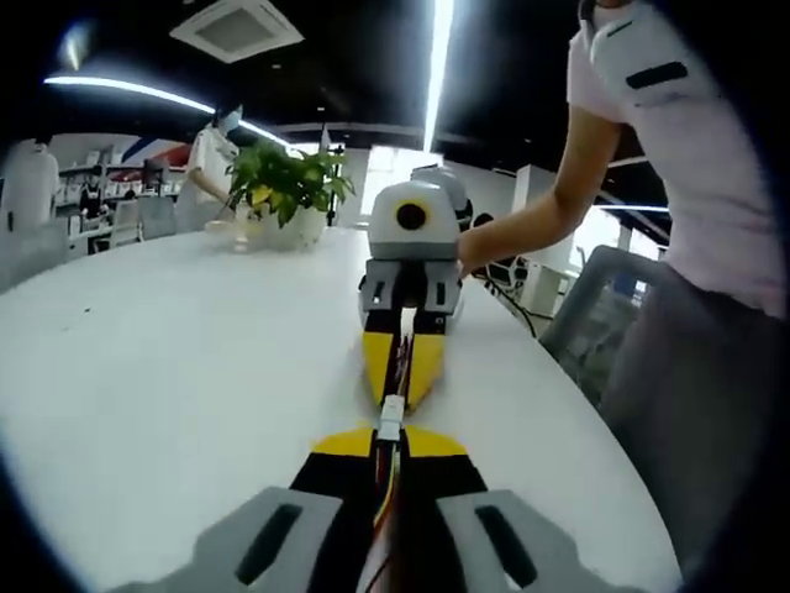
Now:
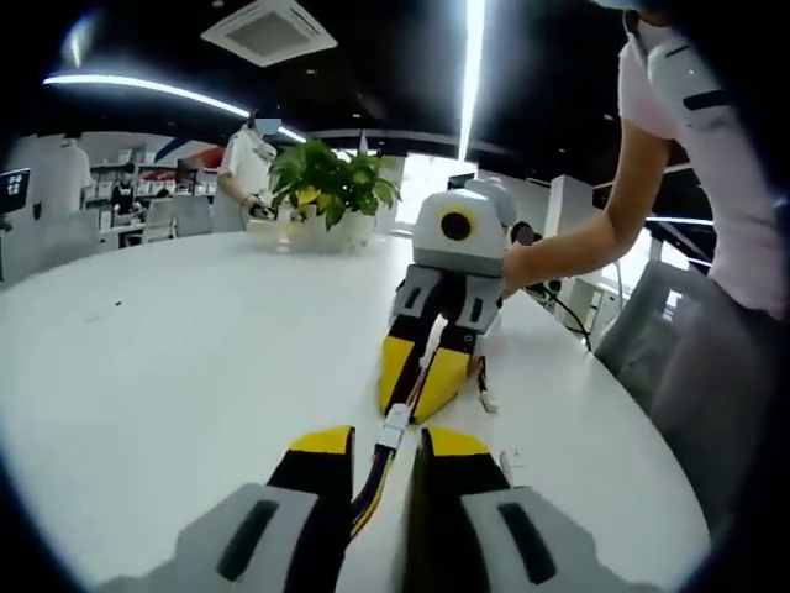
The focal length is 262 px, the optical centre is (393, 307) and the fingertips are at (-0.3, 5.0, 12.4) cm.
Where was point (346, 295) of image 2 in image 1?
[305, 292]
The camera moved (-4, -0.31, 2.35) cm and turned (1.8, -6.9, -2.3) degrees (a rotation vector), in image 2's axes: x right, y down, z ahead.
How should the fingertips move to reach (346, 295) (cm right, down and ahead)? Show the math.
In image 1: (305, 292)
Lens distortion: too large to triangulate
Depth: about 36.0 cm
Right of the camera: about -6.6 cm
Down from the camera: about -1.6 cm
From the fingertips = (right, down, depth) - fingertips = (-6.6, -1.6, 36.0) - (-0.3, 5.0, 12.4) = (-6.3, -6.6, 23.6) cm
Between the fingers? no
